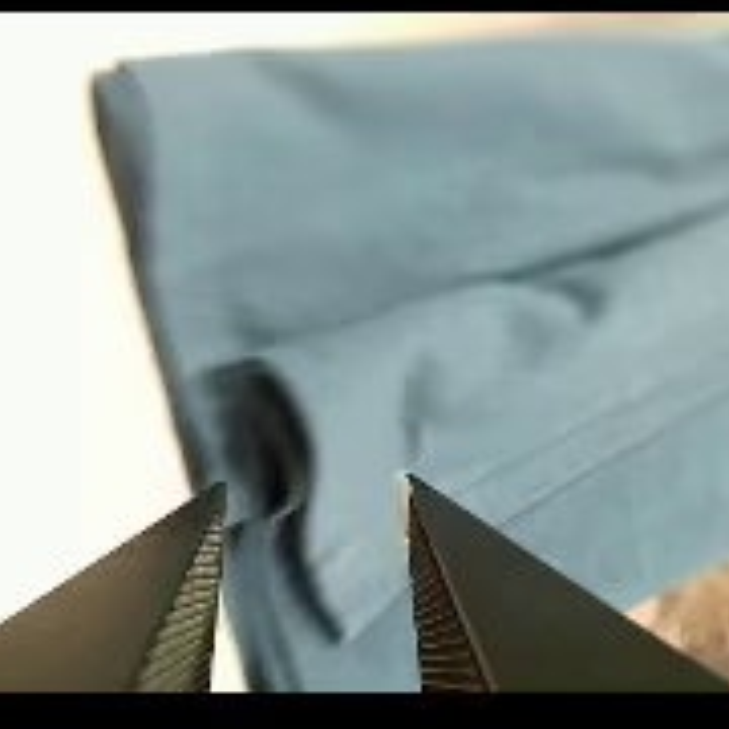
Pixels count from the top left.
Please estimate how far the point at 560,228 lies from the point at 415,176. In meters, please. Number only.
0.063

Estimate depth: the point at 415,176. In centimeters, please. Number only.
31.5

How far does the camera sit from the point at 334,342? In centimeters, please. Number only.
28.9

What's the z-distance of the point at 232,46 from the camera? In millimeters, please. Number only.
284

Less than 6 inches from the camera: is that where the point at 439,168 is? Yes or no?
no

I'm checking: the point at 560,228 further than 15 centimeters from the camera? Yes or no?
yes

